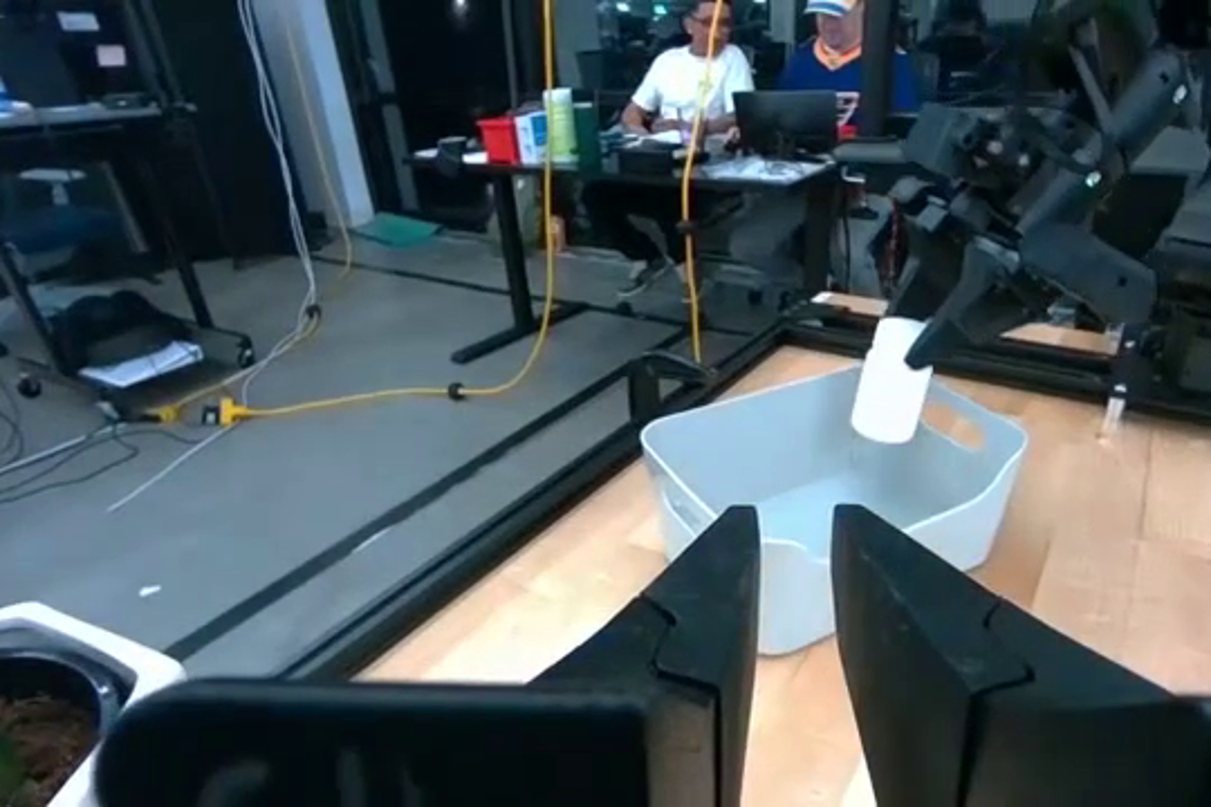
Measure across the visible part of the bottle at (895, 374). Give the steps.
Physical span ≈ 7.5 cm
Edge pixels: (879, 439), (909, 320)
Span in pixels = sqrt((909 - 879)^2 + (439 - 320)^2) = 123 px
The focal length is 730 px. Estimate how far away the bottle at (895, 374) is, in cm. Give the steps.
Distance = focal length * physical span / span in pixels = 730 * 7.5 / 123 = 44.5 cm
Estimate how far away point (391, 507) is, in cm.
193.3
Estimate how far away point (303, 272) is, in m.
3.918
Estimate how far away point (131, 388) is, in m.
2.559
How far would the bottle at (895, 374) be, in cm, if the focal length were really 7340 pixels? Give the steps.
Distance = focal length * physical span / span in pixels = 7340 * 7.5 / 123 = 447.6 cm
